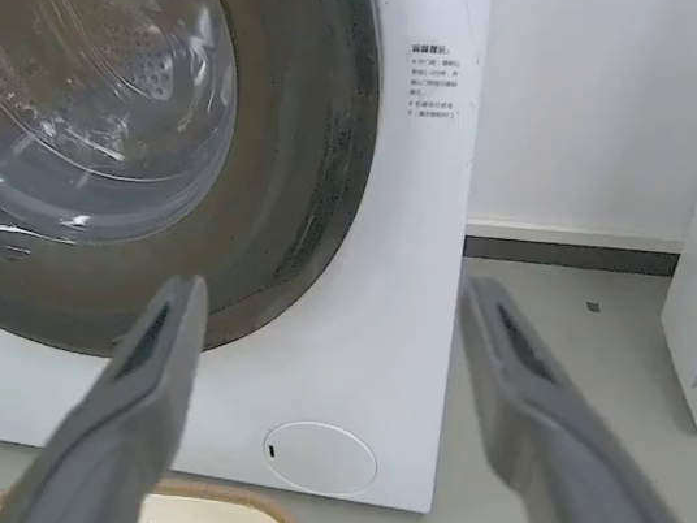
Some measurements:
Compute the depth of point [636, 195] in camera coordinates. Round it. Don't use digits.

Thirty-seven inches.

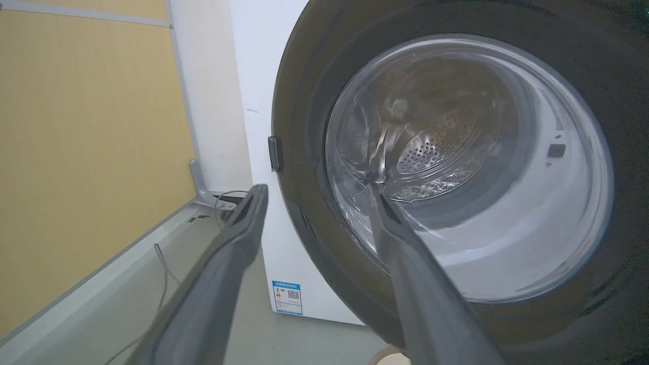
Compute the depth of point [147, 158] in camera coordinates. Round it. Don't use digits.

Thirty-three inches.

